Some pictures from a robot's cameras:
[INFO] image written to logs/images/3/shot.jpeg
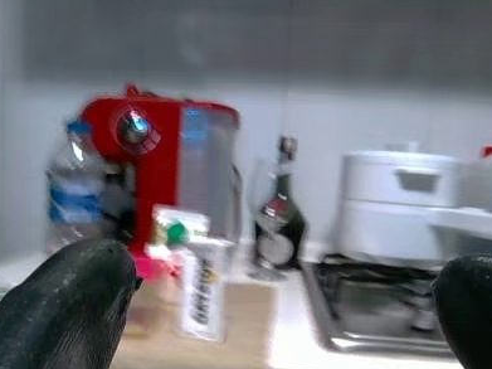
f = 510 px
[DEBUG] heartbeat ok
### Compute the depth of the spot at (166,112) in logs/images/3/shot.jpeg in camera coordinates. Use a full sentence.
Along the camera's viewing axis, the spot at (166,112) in logs/images/3/shot.jpeg is 79.0 centimeters out.

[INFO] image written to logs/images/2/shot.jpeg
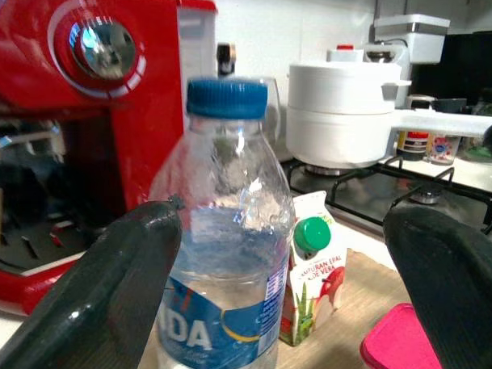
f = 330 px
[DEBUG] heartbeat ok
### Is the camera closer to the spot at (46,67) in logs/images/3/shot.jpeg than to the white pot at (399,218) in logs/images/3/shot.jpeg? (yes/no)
No

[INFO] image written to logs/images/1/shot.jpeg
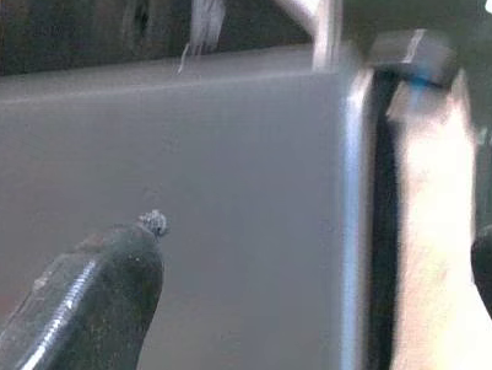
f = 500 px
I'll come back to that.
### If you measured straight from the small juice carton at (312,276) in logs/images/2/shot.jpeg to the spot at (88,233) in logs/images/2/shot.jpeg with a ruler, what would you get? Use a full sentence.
The Euclidean distance from the small juice carton at (312,276) in logs/images/2/shot.jpeg to the spot at (88,233) in logs/images/2/shot.jpeg measures 22.5 centimeters.

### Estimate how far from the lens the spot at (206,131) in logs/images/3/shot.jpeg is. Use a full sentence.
The camera is separated from the spot at (206,131) in logs/images/3/shot.jpeg by 80.4 centimeters.

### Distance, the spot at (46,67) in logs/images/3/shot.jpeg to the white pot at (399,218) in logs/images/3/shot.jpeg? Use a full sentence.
The white pot at (399,218) in logs/images/3/shot.jpeg lies at a distance from the spot at (46,67) in logs/images/3/shot.jpeg of about 73.4 centimeters.

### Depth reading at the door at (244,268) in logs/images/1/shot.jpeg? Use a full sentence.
The door at (244,268) in logs/images/1/shot.jpeg sits 24.2 centimeters from the camera.

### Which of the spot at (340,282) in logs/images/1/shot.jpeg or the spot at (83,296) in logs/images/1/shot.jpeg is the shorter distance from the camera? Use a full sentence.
Of the spot at (340,282) in logs/images/1/shot.jpeg and the spot at (83,296) in logs/images/1/shot.jpeg, nearest the camera position is the spot at (83,296) in logs/images/1/shot.jpeg.

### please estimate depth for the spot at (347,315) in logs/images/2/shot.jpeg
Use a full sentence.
The picture puts the spot at (347,315) in logs/images/2/shot.jpeg at a depth of 28.3 centimeters.

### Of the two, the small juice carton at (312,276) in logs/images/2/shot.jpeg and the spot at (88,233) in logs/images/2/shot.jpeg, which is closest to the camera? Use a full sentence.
Between the small juice carton at (312,276) in logs/images/2/shot.jpeg and the spot at (88,233) in logs/images/2/shot.jpeg, the one more in the foreground is the small juice carton at (312,276) in logs/images/2/shot.jpeg.

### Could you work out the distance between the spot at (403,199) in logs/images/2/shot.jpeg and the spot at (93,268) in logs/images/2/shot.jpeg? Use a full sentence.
The distance from the spot at (403,199) in logs/images/2/shot.jpeg to the spot at (93,268) in logs/images/2/shot.jpeg is 47.6 centimeters.

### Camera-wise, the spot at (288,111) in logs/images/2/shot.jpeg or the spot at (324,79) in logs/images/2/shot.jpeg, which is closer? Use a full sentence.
The nearer to the camera, of the spot at (288,111) in logs/images/2/shot.jpeg and the spot at (324,79) in logs/images/2/shot.jpeg, is the spot at (324,79) in logs/images/2/shot.jpeg.

